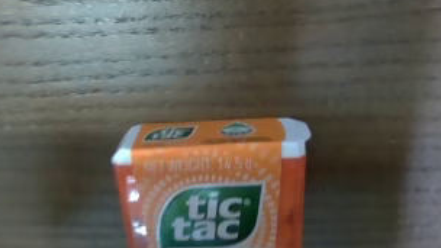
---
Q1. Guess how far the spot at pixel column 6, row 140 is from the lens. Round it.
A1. Roughly 11 cm.

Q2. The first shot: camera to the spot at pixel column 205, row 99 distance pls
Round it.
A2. About 10 cm from the camera.

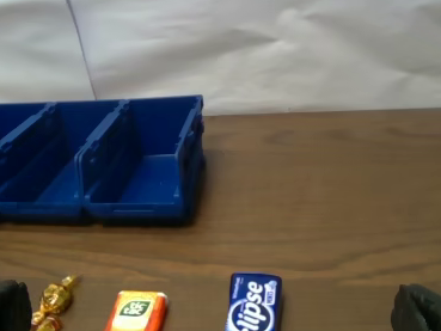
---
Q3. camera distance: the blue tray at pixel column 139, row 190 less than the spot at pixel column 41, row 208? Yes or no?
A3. No.

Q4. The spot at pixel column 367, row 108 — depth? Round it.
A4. It's about 60 cm away.

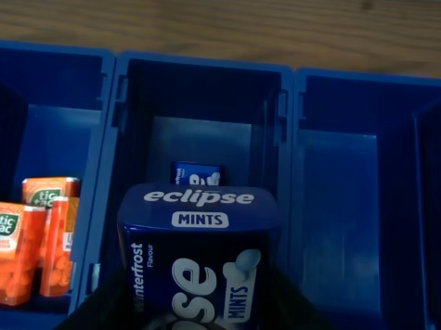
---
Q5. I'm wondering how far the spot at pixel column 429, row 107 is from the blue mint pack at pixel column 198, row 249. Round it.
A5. Approximately 19 cm.

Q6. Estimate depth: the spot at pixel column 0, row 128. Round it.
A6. Its depth is about 20 cm.

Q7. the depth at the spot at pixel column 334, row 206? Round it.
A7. The camera is 24 cm from the spot at pixel column 334, row 206.

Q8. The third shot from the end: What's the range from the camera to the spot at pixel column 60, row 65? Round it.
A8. Roughly 10 cm from the viewpoint.

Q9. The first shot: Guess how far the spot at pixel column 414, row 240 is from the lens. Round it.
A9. Roughly 11 cm from the viewpoint.

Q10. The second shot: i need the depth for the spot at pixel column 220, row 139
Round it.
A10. Maybe 55 cm.

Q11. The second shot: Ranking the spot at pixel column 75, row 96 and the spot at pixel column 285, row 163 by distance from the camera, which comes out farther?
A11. The spot at pixel column 75, row 96 is farther.

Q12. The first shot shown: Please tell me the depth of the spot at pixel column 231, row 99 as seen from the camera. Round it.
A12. I'd estimate 10 cm.

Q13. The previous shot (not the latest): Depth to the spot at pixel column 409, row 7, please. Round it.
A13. Looks like 52 cm.

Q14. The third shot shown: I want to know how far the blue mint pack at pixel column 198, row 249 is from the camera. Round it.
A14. Looks like 7 cm.

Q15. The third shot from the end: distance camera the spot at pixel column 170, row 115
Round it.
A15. Looks like 10 cm.

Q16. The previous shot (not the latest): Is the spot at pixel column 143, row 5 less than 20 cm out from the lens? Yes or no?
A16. No.

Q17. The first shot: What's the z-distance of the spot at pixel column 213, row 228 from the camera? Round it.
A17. Approximately 9 cm.

